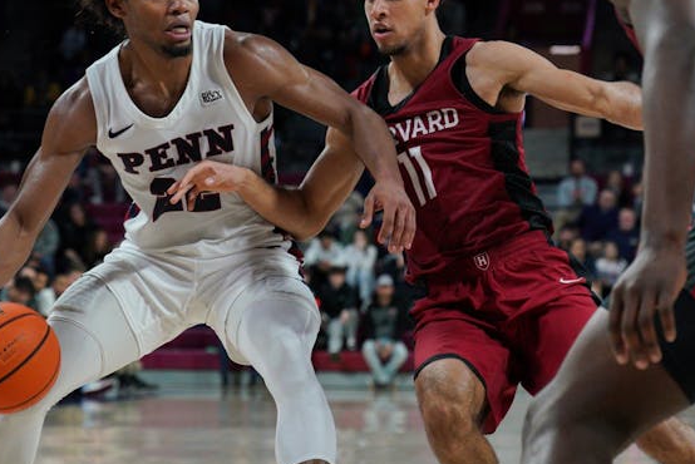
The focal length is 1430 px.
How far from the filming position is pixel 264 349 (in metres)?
4.17

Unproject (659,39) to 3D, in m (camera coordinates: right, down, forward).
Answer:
(0.52, -0.32, 2.40)

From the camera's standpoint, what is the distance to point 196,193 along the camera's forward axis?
4.16 meters

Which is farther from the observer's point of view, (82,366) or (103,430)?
(103,430)

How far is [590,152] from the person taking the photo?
19214 millimetres

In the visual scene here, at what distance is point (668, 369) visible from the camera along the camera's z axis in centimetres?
245

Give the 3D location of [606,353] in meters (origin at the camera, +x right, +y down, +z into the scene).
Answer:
(0.45, 0.21, 2.47)

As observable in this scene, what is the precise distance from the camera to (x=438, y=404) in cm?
401

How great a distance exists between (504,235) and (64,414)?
29.4 ft

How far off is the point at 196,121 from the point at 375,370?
10.9 m

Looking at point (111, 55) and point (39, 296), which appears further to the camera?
point (39, 296)

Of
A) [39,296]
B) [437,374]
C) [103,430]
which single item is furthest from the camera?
[39,296]

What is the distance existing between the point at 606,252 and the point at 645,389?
13134 millimetres

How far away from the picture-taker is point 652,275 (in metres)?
2.33

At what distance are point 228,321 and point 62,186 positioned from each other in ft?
2.25

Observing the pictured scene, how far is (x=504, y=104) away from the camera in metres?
4.48

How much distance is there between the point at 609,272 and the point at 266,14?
9046mm

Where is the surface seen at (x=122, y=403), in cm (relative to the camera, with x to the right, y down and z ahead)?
(-221, 168, 1410)

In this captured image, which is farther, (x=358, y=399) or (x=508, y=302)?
(x=358, y=399)

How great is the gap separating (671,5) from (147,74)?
94.6 inches

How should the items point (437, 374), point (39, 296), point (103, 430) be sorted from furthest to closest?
point (39, 296)
point (103, 430)
point (437, 374)

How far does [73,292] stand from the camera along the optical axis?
4477mm

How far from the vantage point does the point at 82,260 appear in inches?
635
